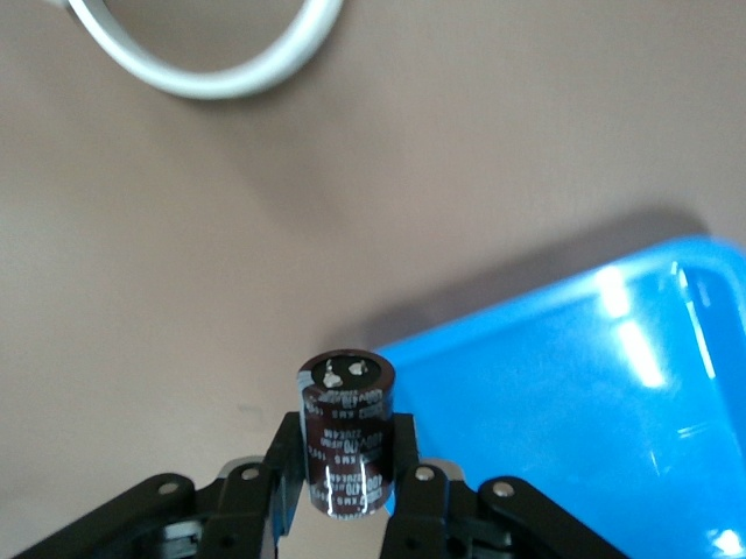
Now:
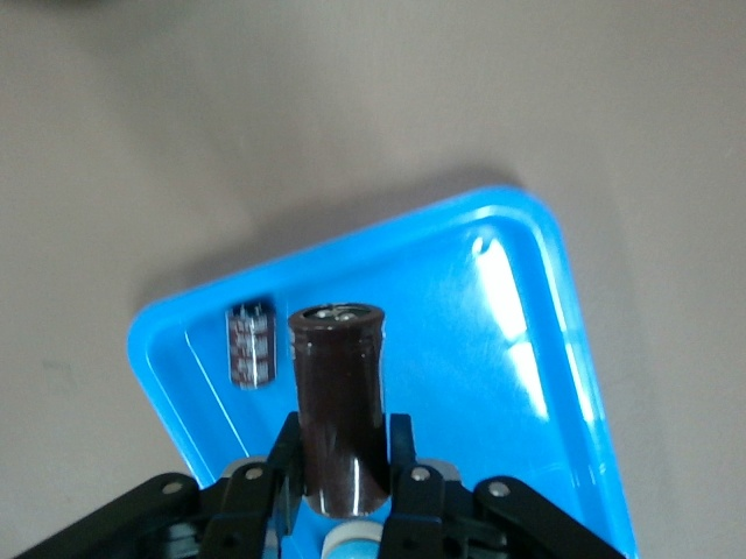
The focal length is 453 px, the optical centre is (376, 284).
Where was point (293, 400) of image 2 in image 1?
[465, 431]
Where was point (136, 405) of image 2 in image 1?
hidden
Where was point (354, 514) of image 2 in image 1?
moved
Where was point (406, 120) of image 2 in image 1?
[576, 173]
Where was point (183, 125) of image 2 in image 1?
[358, 199]
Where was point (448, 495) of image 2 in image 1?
on the gripper
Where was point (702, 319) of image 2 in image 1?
out of view
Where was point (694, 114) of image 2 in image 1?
out of view
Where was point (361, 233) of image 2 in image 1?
[545, 291]
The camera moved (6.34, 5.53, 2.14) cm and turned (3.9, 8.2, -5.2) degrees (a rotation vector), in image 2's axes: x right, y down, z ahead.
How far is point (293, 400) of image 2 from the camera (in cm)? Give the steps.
Match in image 1: (465, 431)
Lens distortion: small
Corrected for the turn = (465, 431) rotated by (-3.9, -8.2, 5.2) degrees = (385, 468)
Disparity in x = 385 - 293 = 92 px
Pixels from centre = 385 - 376 = 9 px
Depth = (focal length * move right - pixels from centre * move ahead) / disparity = (453 * 6.34 - 9 * 2.14) / 92 = (2872.02 - 19.26) / 92 = 2852.76 / 92 = 31.0 cm
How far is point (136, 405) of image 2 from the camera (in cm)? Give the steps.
Match in image 1: hidden, so can't triangulate
Depth ~ 31.9 cm
